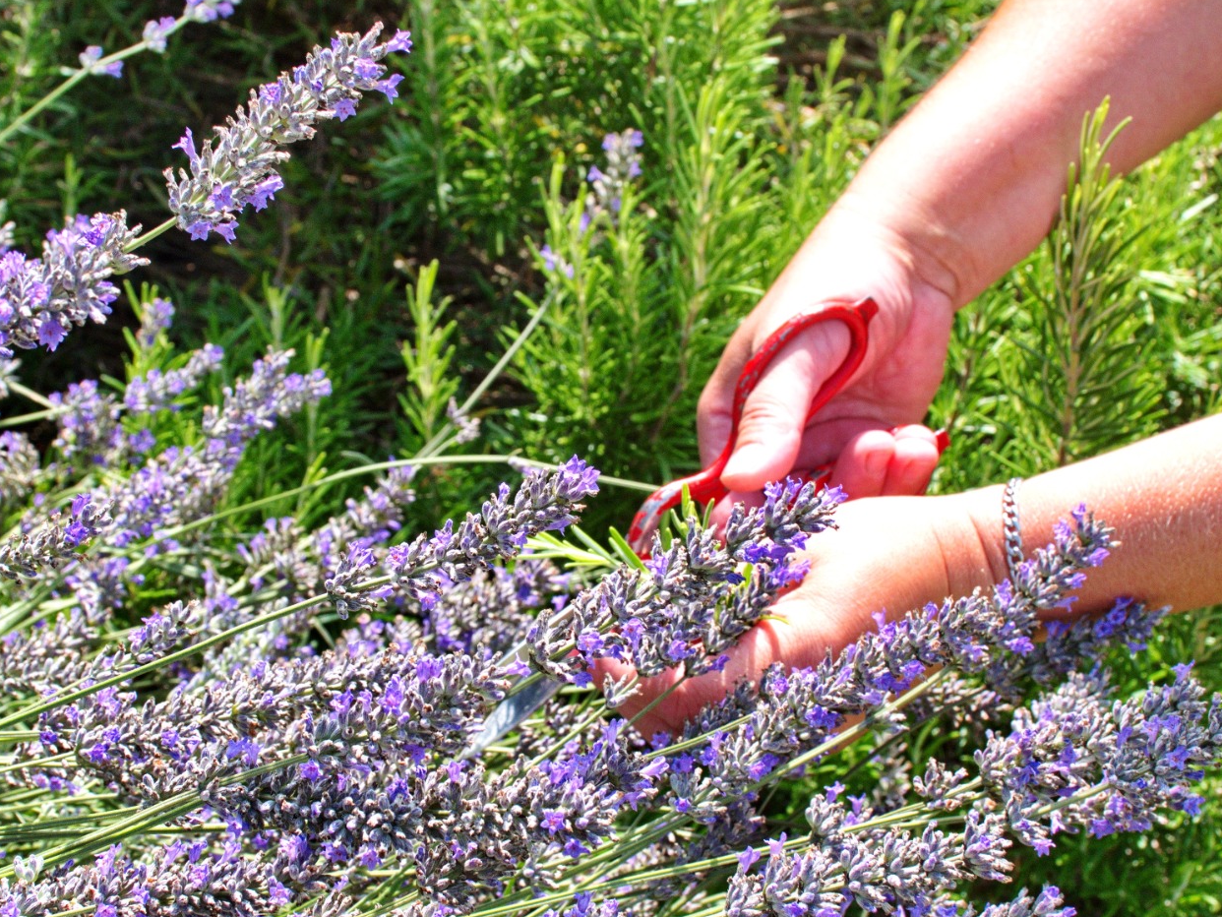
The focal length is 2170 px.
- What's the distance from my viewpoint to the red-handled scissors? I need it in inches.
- approx. 28.7 in
